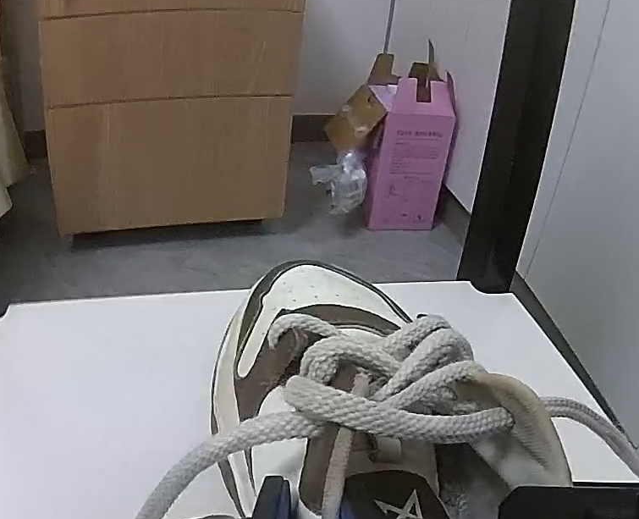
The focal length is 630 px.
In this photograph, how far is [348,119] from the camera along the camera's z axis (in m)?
1.19

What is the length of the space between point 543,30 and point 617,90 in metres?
0.49

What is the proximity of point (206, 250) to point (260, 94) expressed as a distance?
29.4cm

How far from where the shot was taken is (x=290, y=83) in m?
0.99

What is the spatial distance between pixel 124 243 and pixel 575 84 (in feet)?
2.58

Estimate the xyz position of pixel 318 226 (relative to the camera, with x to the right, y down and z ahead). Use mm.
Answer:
(-2, -63, 1214)

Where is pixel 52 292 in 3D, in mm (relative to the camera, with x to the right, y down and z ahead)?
(-433, 45, 968)

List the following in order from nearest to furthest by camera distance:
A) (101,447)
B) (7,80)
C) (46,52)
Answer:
1. (101,447)
2. (46,52)
3. (7,80)

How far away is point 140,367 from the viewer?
308 mm

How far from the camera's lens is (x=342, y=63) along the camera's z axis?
4.749 ft

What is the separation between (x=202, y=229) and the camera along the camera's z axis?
3.794ft

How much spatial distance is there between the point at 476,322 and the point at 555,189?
1.961ft

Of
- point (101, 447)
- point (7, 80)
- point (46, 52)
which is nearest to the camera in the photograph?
point (101, 447)

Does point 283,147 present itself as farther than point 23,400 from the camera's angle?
Yes

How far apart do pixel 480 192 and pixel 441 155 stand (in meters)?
0.79

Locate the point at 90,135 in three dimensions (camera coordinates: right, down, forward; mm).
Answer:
(-359, -204, 949)

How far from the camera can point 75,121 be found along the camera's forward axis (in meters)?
0.93

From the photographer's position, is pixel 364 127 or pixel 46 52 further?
pixel 364 127

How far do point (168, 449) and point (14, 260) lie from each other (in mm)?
894

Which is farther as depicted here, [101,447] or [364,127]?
[364,127]

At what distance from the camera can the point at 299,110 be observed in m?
1.48

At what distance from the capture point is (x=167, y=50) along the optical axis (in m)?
0.91

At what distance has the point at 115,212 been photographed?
1041mm
